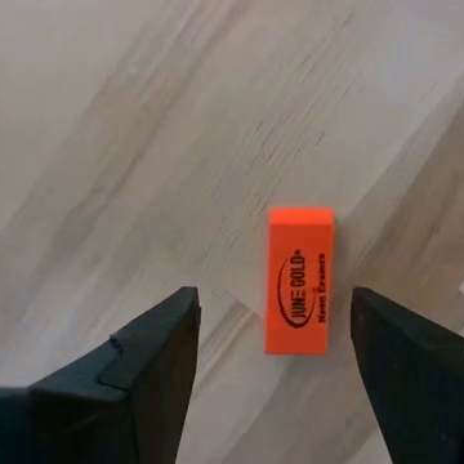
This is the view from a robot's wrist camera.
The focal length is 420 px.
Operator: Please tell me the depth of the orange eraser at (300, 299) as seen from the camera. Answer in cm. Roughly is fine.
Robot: 13 cm
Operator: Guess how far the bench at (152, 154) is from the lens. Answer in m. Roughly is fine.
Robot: 0.13 m
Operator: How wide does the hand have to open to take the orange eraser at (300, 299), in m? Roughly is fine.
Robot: 0.02 m
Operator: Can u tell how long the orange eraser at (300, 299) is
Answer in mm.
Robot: 45 mm
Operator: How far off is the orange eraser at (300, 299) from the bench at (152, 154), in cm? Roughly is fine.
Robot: 6 cm
